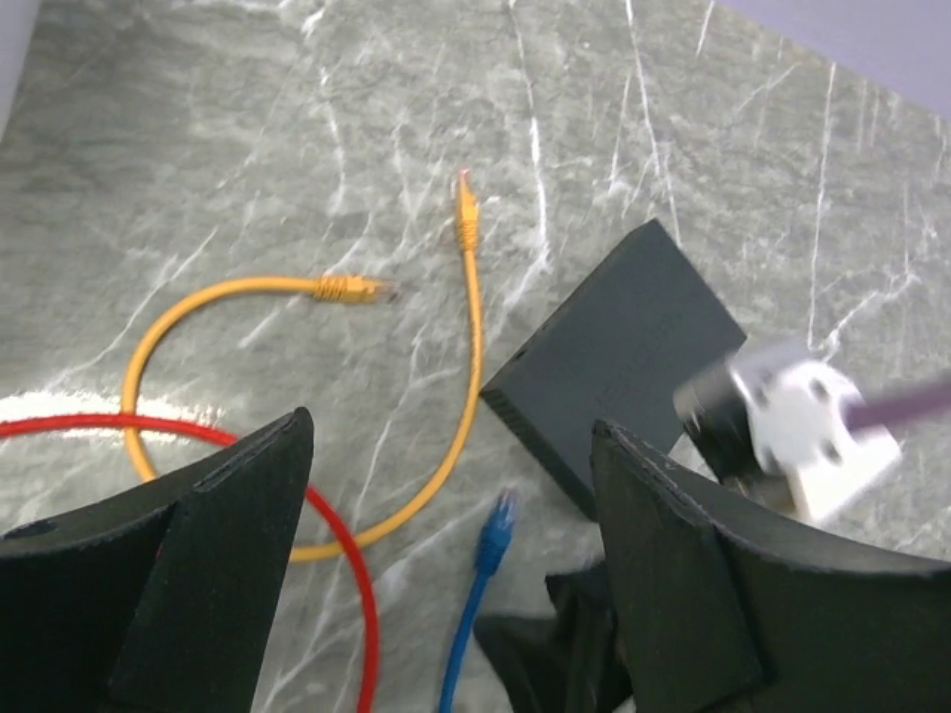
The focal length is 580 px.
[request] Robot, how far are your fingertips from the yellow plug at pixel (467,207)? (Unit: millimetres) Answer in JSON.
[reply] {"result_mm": 189}
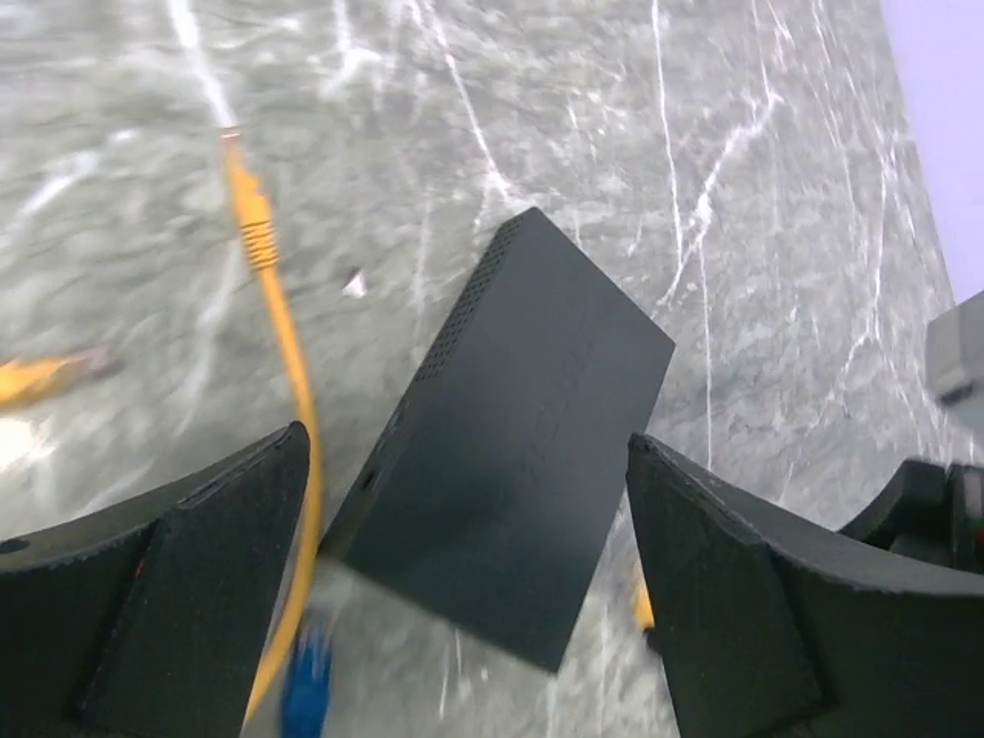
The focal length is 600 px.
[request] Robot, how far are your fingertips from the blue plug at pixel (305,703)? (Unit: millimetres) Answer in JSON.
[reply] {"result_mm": 108}
